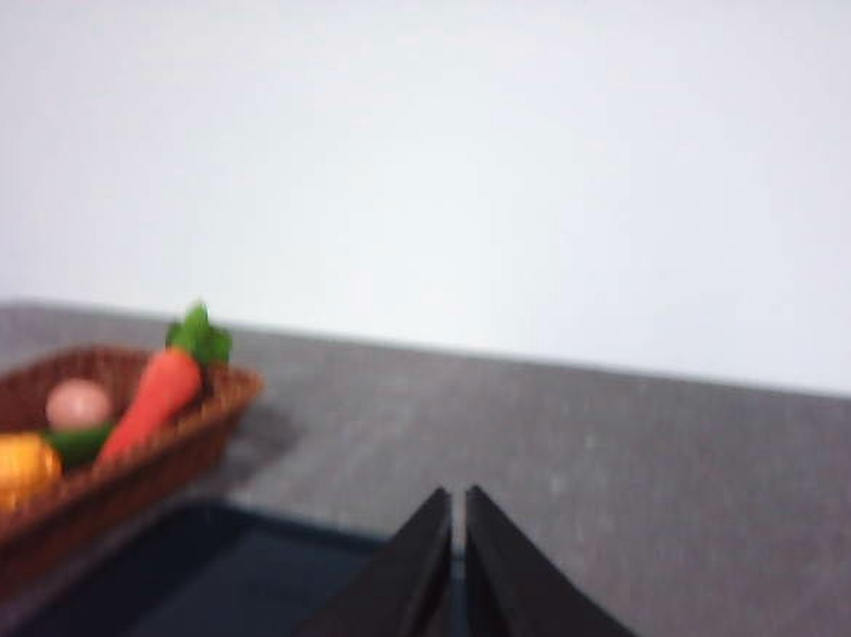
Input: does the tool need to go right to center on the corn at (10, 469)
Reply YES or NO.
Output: NO
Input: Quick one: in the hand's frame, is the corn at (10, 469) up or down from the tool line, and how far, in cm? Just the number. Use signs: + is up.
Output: -15
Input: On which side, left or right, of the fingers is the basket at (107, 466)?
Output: left
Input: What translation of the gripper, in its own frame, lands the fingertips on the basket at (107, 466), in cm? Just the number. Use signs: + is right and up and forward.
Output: [-20, -13, 23]
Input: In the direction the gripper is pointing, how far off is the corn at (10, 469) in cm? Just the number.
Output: 25
